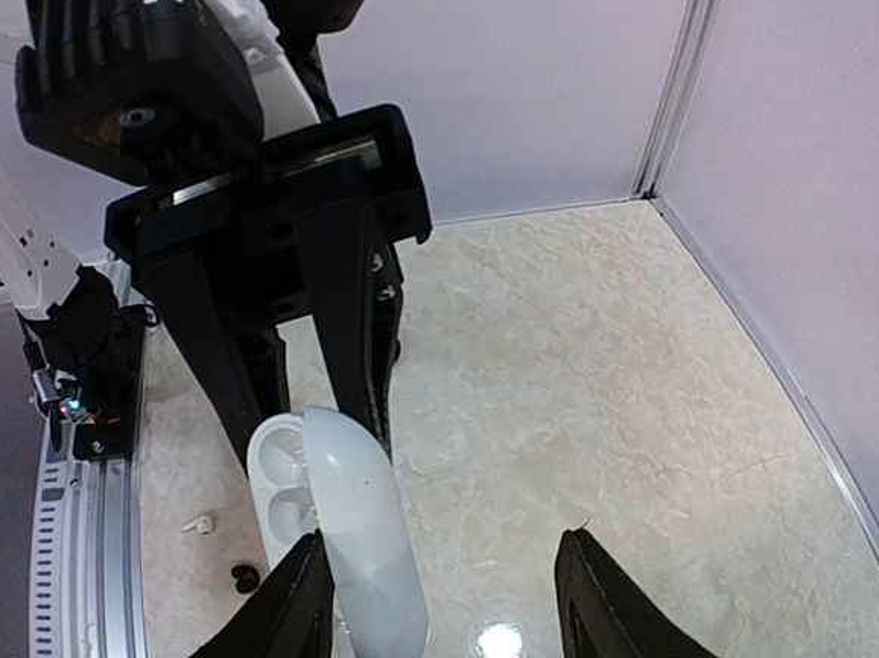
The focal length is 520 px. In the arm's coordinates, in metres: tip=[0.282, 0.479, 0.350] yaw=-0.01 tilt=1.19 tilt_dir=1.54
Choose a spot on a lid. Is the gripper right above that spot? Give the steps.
Lid: pixel (368, 537)
Where the gripper would land: (425, 654)
Error right in the image ≈ -0.015 m
Error up in the image ≈ 0.002 m
Image right, in the arm's axes = (cos(yaw), sin(yaw)) = (cos(-0.01), sin(-0.01)) = (1.000, -0.010)
Image up, in the arm's axes = (-sin(yaw), cos(yaw)) = (0.010, 1.000)
Move = error right × image right + error up × image up = -0.015 × (1.000, -0.010) + 0.002 × (0.010, 1.000) = (-0.015, 0.002) m
Target = tip + move = (0.282, 0.479) + (-0.015, 0.002) = (0.267, 0.481) m
Distance to move = √((-0.015)² + 0.002²) = 0.015 m
Lined up (within 0.02 m)? 0.015 < 0.02, so yes
